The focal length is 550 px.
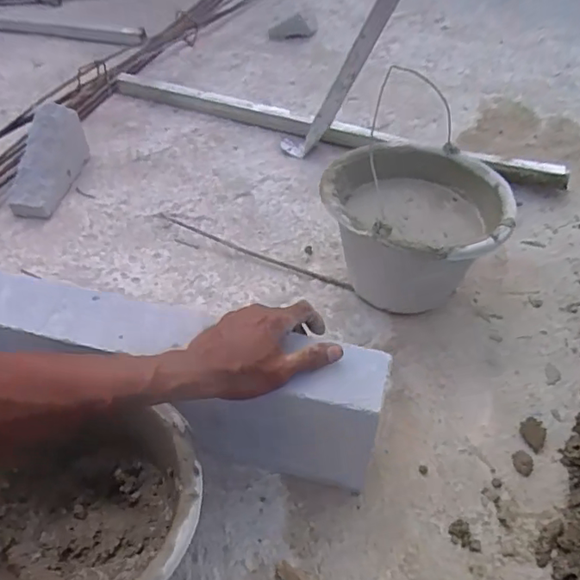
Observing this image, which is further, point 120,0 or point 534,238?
point 120,0

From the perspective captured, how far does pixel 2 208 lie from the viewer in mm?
1001

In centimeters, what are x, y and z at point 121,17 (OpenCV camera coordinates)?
(-47.6, -75.6, 162.0)

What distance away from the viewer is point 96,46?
1.419 m

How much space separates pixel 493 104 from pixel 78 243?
855mm

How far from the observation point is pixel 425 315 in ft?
2.694

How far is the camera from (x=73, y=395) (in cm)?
40.8

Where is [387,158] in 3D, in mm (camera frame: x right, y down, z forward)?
(141, -189, 835)

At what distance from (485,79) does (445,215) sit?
0.561 metres

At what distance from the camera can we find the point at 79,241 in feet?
3.141

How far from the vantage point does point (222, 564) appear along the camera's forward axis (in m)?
0.602

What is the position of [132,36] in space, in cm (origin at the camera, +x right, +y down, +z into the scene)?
(-36.9, -58.2, 133.7)

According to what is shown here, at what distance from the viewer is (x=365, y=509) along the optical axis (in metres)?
0.640

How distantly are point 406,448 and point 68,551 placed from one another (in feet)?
1.348

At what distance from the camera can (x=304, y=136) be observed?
1120 millimetres

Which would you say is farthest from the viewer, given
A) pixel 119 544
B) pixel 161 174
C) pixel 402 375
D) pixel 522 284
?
pixel 161 174

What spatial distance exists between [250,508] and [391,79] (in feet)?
2.698

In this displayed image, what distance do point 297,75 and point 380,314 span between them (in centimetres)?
66.5

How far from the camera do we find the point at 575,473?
651mm

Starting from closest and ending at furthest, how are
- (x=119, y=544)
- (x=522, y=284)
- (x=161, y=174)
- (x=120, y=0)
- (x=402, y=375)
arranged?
(x=119, y=544) → (x=402, y=375) → (x=522, y=284) → (x=161, y=174) → (x=120, y=0)

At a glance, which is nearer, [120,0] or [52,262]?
[52,262]

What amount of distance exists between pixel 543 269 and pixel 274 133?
0.570 metres
